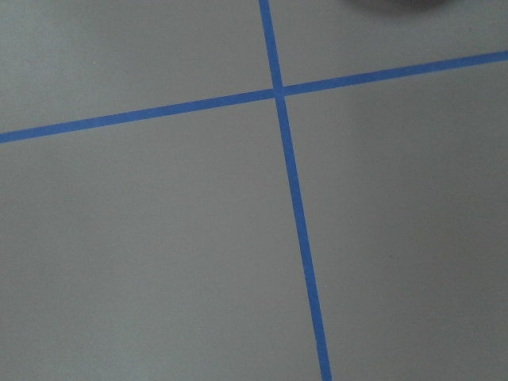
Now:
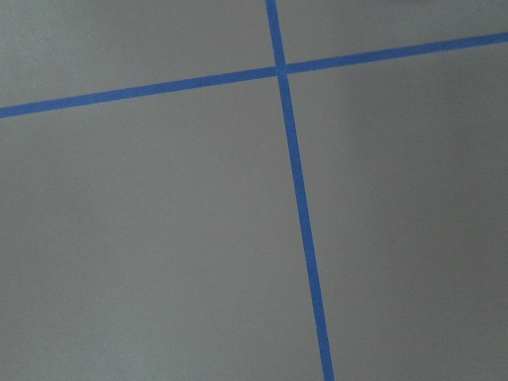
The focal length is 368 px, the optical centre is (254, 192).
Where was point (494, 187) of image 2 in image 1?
[487, 202]
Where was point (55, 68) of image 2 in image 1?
[62, 93]
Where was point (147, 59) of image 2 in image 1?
[150, 84]
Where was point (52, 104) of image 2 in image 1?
[60, 127]
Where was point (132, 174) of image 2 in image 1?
[136, 193]
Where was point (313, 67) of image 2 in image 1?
[310, 89]
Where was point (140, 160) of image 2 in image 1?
[144, 180]
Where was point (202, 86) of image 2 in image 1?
[202, 109]
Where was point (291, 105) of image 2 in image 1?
[289, 125]
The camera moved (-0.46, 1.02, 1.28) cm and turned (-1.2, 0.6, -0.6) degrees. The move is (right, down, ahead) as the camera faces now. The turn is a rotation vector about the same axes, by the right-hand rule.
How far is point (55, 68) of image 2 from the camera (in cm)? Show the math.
In image 1: (62, 93)
Lens distortion: small
Without the rotation = (62, 93) rotated by (1.2, -0.6, 0.6) degrees = (57, 82)
Parallax in y = 82 - 68 = 14 px
Pixels from centre = 82 - 192 = -110 px
Depth = (focal length · move down - pixels from centre · move ahead) / parallax = (368 · 1.02 - (-110) · 1.28) / 14 = (375.36 - (-140.8)) / 14 = 516.16 / 14 = 36.9 cm
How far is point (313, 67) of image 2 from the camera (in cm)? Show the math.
In image 1: (310, 89)
Lens distortion: small
Without the rotation = (310, 89) rotated by (1.2, -0.6, 0.6) degrees = (308, 81)
Parallax in y = 81 - 67 = 14 px
Pixels from centre = 81 - 192 = -111 px
Depth = (focal length · move down - pixels from centre · move ahead) / parallax = (368 · 1.02 - (-111) · 1.28) / 14 = (375.36 - (-142.08)) / 14 = 517.44 / 14 = 37.0 cm
